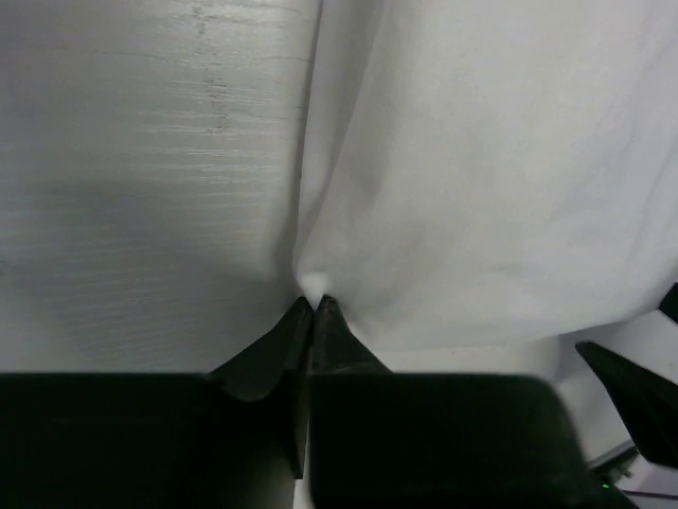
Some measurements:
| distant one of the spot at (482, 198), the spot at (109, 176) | The spot at (482, 198) |
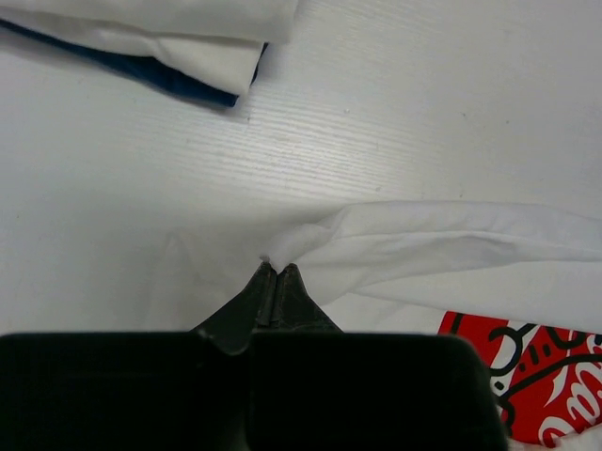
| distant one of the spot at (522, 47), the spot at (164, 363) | The spot at (522, 47) |
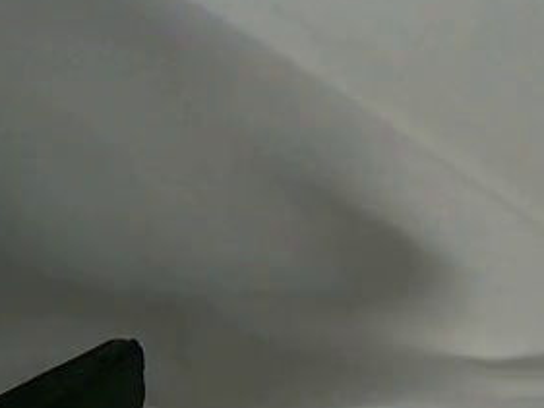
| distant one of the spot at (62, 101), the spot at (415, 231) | The spot at (415, 231) |
